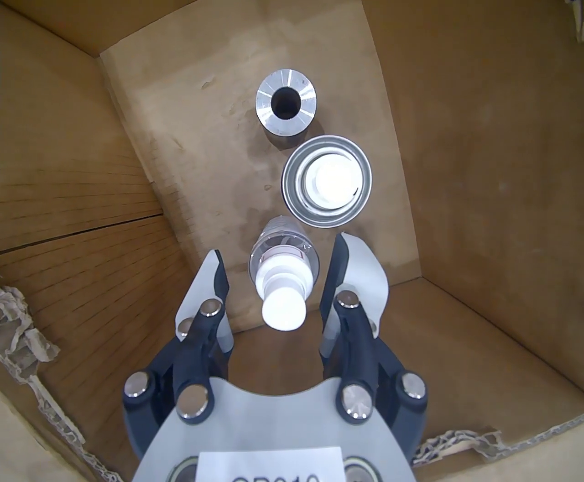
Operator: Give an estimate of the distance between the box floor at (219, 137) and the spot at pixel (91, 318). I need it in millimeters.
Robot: 166 millimetres
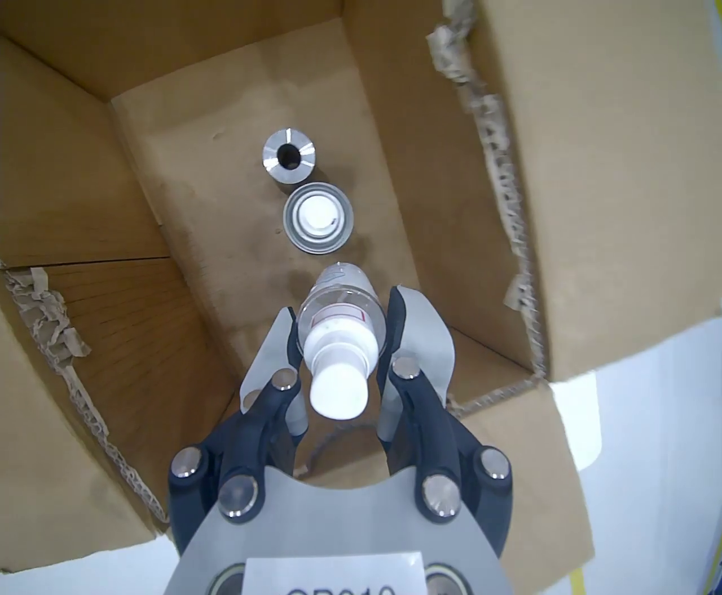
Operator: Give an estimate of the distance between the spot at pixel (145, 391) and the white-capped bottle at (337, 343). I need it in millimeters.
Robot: 167 millimetres
